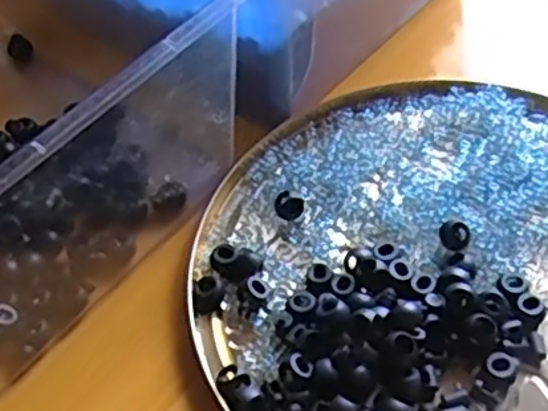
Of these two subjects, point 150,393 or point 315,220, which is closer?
point 150,393

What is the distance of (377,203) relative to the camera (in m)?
0.453

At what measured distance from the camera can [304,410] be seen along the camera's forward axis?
14.52 inches

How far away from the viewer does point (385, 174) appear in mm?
467

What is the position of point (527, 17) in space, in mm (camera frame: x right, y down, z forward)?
(512, -380, 1499)

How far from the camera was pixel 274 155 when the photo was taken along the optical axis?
19.14 inches

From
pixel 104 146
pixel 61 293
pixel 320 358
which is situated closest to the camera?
pixel 320 358

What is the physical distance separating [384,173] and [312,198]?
0.050m

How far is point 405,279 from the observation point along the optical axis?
1.343 ft

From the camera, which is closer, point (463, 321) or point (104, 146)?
point (463, 321)

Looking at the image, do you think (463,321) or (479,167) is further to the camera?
(479,167)

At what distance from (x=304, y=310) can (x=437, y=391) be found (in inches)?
3.17

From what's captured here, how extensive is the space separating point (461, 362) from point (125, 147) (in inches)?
9.84

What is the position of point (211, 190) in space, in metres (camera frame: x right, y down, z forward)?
(-0.039, -0.010, 0.470)

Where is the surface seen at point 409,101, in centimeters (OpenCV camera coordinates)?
(9.2, -7.0, 50.3)

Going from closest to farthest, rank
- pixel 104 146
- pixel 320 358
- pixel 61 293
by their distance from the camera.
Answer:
pixel 320 358 → pixel 61 293 → pixel 104 146

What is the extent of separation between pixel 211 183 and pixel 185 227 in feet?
0.125

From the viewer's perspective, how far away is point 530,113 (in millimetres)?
483

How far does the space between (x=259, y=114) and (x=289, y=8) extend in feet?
0.270

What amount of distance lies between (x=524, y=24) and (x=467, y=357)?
1.284 meters

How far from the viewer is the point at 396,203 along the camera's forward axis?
17.67 inches

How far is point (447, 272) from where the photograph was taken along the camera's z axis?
403mm

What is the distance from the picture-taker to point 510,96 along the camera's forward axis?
486 mm
